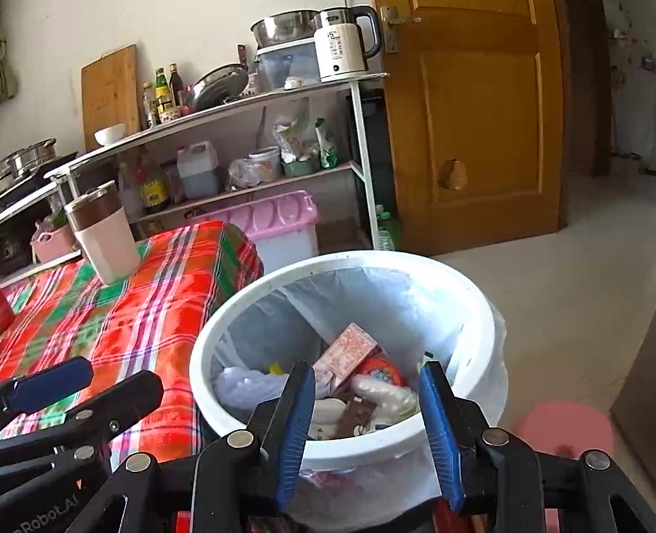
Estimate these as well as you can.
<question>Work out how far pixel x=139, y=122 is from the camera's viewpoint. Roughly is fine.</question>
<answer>122 centimetres</answer>
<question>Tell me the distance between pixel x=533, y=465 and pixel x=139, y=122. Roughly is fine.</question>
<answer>158 centimetres</answer>
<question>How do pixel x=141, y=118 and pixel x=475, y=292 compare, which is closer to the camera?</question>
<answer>pixel x=475, y=292</answer>
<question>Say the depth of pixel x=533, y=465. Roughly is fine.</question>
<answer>6 centimetres</answer>
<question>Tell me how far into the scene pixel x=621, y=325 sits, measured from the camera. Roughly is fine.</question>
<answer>79 centimetres</answer>
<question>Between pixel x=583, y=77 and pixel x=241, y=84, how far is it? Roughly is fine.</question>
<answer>232 centimetres</answer>
